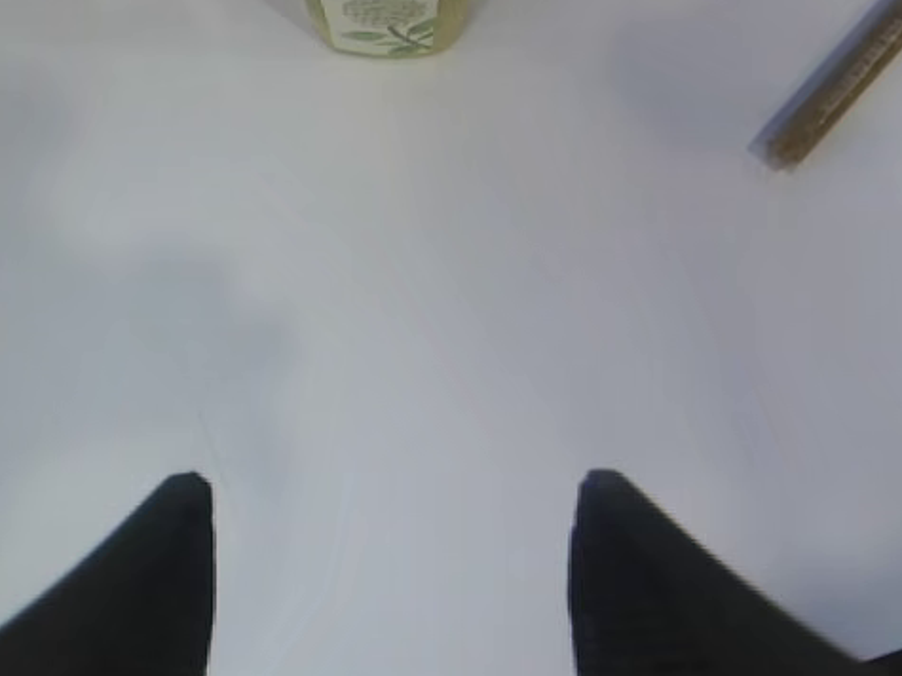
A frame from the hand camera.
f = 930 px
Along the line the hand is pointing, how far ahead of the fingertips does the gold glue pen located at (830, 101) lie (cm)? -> 24.8 cm
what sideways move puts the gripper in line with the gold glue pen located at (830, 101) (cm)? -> right by 16.5 cm
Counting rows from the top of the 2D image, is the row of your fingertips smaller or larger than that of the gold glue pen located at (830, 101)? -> larger
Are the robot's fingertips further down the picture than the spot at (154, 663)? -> no
